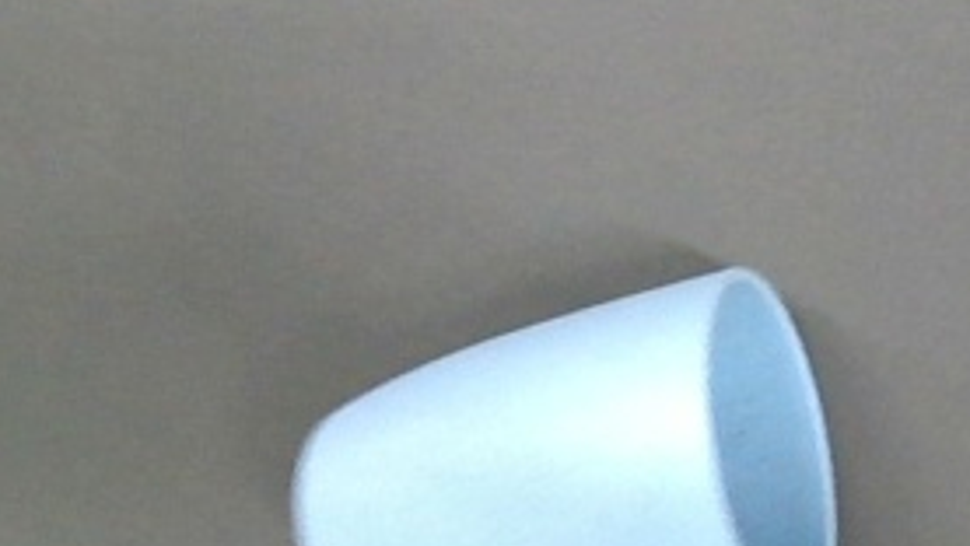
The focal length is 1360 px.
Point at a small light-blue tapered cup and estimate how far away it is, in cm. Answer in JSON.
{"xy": [565, 470], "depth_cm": 26.2}
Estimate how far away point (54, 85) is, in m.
0.353
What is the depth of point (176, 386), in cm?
36.4
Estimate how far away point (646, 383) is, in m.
0.257
